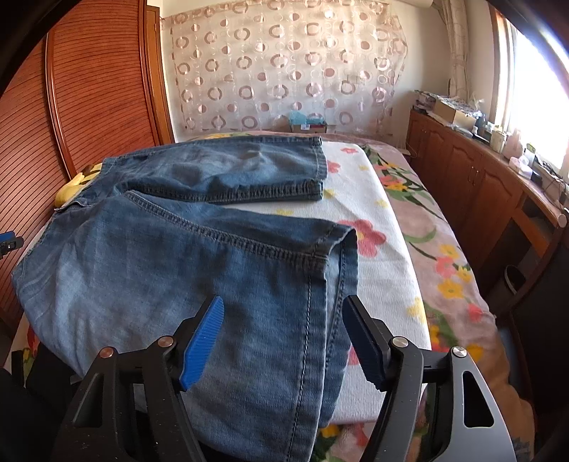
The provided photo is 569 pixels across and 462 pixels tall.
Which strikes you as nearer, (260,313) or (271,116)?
(260,313)

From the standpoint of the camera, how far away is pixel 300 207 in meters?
0.23

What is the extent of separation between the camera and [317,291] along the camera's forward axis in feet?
0.48

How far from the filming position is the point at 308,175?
0.825 ft

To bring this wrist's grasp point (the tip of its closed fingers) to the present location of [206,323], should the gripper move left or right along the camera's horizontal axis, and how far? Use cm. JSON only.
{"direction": "left", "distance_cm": 3.5}

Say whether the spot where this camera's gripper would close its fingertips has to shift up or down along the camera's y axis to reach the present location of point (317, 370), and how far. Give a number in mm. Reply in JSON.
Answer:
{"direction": "down", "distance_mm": 37}

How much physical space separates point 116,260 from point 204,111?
2.24 m

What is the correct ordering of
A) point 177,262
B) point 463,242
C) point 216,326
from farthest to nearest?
1. point 463,242
2. point 177,262
3. point 216,326

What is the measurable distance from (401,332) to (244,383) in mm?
106

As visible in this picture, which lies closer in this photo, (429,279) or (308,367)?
(308,367)

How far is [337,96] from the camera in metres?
1.61

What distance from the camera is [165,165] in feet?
0.84

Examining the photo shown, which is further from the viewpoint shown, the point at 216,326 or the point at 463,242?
the point at 463,242

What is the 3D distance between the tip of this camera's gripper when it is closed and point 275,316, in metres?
0.01

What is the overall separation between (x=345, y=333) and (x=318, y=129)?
1.88 metres

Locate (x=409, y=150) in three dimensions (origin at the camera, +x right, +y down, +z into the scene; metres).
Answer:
(1.204, -0.877, 1.686)

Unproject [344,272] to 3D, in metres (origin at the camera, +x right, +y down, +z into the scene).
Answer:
(0.047, 0.022, 0.160)

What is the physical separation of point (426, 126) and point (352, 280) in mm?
1923

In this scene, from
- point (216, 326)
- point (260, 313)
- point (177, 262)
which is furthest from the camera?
point (177, 262)

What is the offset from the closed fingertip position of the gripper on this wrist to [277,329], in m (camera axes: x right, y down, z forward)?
(-0.004, 0.018, 0.001)

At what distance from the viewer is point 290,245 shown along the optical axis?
0.17m

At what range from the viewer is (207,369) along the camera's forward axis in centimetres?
11.0

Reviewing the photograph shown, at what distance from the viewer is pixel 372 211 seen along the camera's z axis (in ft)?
0.73

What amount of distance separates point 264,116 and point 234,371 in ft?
7.05

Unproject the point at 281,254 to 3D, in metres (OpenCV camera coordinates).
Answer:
(0.000, 0.009, 0.164)

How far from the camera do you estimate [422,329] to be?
122 millimetres

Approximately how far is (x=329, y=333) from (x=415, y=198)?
80.2cm
